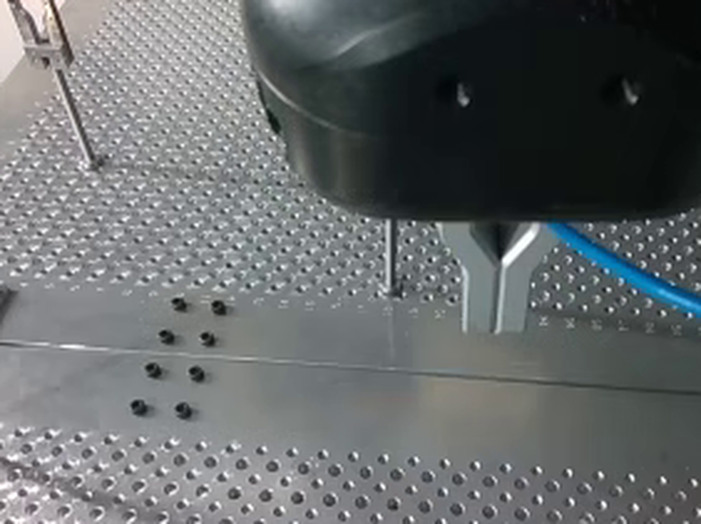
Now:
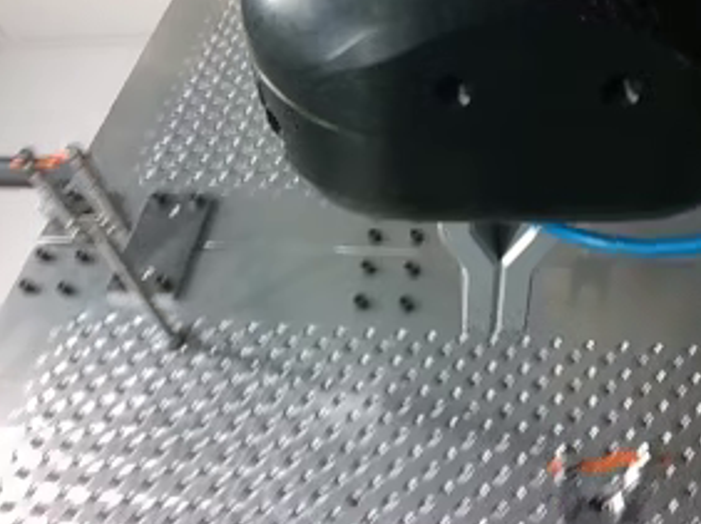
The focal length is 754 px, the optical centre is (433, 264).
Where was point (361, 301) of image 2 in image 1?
[138, 407]
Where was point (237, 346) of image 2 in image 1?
[4, 451]
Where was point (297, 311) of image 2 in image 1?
[73, 415]
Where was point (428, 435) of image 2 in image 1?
out of view
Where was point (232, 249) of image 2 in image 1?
[19, 346]
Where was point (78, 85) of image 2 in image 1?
out of view
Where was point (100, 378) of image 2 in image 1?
out of view
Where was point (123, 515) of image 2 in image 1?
out of view
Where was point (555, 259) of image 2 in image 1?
[340, 369]
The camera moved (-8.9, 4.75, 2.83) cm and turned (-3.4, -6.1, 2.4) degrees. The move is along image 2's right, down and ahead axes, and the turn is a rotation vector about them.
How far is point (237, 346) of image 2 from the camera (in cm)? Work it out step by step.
Same point in image 1: (4, 451)
Lens distortion: small
Corrected for the turn = (4, 451) rotated by (3.4, 6.1, -2.4) degrees = (116, 411)
Parallax in x = 116 - 237 = -121 px
Pixels from centre = 116 - 433 = -317 px
Depth = (focal length × move right - pixels from centre × move ahead) / parallax = (754 × (-8.9) - (-317) × 2.83) / (-121) = (-6710.6 - (-897.11)) / (-121) = -5813.49 / (-121) = 48.0 cm
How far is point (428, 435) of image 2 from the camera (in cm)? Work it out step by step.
Same point in image 1: out of view, so can't triangulate
Estimated depth ≈ 43.8 cm
